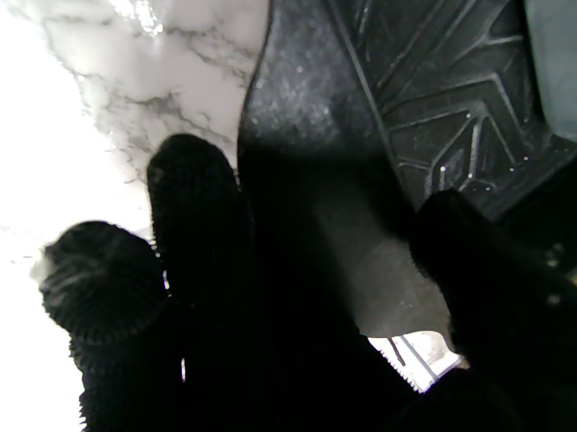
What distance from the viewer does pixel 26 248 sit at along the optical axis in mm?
144

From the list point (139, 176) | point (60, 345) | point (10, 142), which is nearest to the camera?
point (10, 142)

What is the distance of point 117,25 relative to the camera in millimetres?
116

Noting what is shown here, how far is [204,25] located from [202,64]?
1.4 centimetres

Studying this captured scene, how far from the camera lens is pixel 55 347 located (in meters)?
0.174

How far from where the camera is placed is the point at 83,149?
0.435ft

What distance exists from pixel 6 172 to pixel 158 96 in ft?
0.196

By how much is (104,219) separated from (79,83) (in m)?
0.056

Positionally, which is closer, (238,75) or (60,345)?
(238,75)

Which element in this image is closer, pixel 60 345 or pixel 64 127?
pixel 64 127

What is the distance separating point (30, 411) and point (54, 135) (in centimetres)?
16.0

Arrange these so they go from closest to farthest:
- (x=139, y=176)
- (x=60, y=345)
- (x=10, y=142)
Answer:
1. (x=10, y=142)
2. (x=139, y=176)
3. (x=60, y=345)

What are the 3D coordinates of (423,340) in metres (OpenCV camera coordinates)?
(0.157, 0.145, 0.371)

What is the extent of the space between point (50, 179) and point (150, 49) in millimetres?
62

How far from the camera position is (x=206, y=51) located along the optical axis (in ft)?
0.430

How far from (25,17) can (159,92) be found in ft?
0.137

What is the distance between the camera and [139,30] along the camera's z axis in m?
0.119

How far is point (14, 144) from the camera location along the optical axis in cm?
12.3

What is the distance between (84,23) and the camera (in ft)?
0.370

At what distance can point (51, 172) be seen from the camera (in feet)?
0.434

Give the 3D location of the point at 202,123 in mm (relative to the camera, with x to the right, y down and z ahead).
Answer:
(-36, -39, 145)

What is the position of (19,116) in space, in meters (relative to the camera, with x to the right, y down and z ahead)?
(-0.091, -0.034, 0.120)
